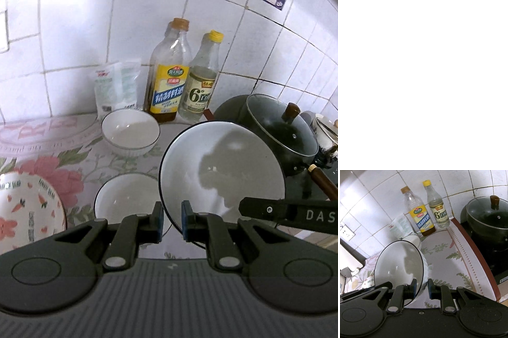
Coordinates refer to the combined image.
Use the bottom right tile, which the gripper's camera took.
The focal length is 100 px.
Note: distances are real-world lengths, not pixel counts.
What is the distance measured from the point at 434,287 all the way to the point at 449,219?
461mm

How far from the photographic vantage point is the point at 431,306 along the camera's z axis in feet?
0.920

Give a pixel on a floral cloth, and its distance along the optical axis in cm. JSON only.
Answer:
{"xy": [443, 260], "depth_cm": 36.5}

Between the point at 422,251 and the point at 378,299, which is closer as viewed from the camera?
the point at 378,299

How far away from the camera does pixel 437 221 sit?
440 millimetres

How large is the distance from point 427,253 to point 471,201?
313 mm

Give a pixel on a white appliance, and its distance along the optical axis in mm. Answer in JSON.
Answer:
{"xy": [341, 251], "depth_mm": 460}

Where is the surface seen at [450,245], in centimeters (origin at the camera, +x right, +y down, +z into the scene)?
(11.1, -3.6, 39.3)

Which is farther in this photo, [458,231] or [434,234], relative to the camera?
[434,234]

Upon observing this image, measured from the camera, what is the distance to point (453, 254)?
0.362m

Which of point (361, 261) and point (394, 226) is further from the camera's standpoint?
point (361, 261)

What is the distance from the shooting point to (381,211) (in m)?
0.396

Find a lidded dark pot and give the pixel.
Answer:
(494,216)

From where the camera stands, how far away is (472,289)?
26.2 centimetres

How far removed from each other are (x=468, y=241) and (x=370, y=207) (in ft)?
1.531

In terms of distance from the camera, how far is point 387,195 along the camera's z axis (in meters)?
0.343

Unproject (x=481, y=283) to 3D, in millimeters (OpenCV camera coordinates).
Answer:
(189, 92, 260)

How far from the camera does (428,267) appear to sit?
0.375 metres

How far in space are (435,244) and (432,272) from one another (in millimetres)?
136

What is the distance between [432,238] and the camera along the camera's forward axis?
1.491ft
